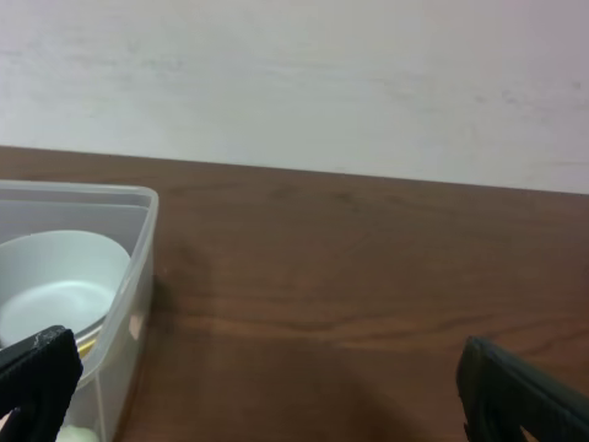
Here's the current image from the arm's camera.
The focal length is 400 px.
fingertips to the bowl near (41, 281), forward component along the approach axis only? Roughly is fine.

0.19 metres.

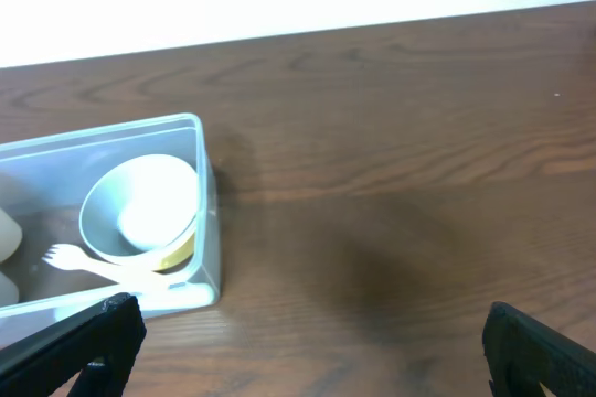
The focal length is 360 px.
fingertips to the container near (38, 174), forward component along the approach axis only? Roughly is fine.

0.29 metres.

